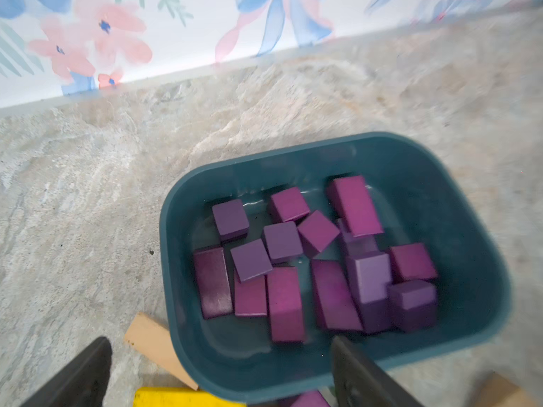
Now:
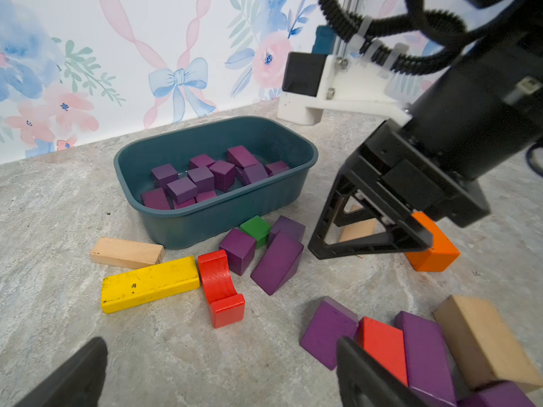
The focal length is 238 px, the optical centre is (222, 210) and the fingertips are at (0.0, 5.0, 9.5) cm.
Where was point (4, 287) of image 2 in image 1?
[36, 342]
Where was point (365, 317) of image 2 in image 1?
out of view
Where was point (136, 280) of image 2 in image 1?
out of view
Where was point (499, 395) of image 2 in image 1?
out of view
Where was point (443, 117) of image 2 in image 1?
out of view
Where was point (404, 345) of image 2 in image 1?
out of view
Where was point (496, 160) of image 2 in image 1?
out of view
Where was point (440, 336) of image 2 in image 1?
out of view
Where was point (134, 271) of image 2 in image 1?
[171, 395]
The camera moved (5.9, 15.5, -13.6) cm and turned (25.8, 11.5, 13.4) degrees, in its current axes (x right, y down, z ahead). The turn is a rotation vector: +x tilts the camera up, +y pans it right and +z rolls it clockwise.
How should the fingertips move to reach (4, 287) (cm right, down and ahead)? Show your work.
Match in image 1: (36, 342)
Lens distortion: small
Corrected for the turn = (36, 342) rotated by (-25.8, -11.5, -13.4) degrees = (-153, 758)
Shift in y = 758 − 287 = 471 px
Pixels from centre = 758 − 210 = 548 px
Depth = (focal length × move down − pixels from centre × move ahead) ÷ shift = (238 × 15.5 − 548 × (-13.6)) ÷ 471 = (3689 − (-7452.8)) ÷ 471 = 11141.8 ÷ 471 = 23.7 cm
Right of the camera ≈ -21.8 cm
Down from the camera ≈ 7.2 cm
From the fingertips = (right, down, depth) − fingertips = (-21.8, 7.2, 23.7) − (0.0, 5.0, 9.5) = (-21.8, 2.2, 14.2) cm
Between the fingers? no
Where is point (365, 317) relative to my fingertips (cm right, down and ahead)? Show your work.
Match in image 1: out of view, so can't triangulate
Estimated depth ≈ 20.0 cm
Right of the camera ≈ 12.1 cm
Down from the camera ≈ 8.5 cm
From the fingertips = (right, down, depth) − fingertips = (12.1, 8.5, 20.0) − (0.0, 5.0, 9.5) = (12.1, 3.5, 10.5) cm
Between the fingers? no
